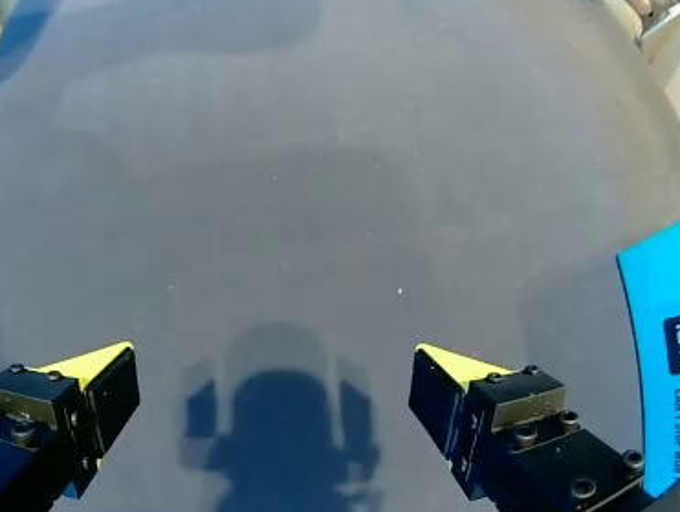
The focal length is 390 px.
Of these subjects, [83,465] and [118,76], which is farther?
[118,76]

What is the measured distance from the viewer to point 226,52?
12.55 inches

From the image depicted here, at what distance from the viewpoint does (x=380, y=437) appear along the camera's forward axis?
256mm

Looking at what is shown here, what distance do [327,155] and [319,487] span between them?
254 mm

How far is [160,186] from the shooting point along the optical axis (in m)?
0.277

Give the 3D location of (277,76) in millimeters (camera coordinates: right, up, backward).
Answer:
(-53, 162, -318)

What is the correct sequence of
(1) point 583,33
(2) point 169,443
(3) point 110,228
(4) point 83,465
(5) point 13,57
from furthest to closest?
(1) point 583,33 → (5) point 13,57 → (3) point 110,228 → (2) point 169,443 → (4) point 83,465

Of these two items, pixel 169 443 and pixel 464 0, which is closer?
pixel 169 443

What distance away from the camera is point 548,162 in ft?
1.108

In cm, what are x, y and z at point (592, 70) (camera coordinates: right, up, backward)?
(35.5, 22.8, -39.6)

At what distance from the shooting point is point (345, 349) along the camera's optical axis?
0.879 feet

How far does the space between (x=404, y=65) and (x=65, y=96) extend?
34.1cm

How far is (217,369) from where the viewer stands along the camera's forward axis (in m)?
0.251

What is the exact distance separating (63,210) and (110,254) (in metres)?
0.065

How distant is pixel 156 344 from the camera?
0.813 feet

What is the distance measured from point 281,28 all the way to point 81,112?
0.708ft

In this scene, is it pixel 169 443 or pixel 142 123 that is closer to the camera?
pixel 169 443

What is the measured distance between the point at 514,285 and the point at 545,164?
130 mm

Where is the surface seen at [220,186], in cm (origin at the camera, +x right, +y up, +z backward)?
(-9.2, 5.3, -28.4)

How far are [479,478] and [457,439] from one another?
0.015 m

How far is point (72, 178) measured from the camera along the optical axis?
0.872ft

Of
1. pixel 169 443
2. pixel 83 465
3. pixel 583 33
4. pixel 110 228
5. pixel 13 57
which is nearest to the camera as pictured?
pixel 83 465

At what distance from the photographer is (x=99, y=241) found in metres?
0.258
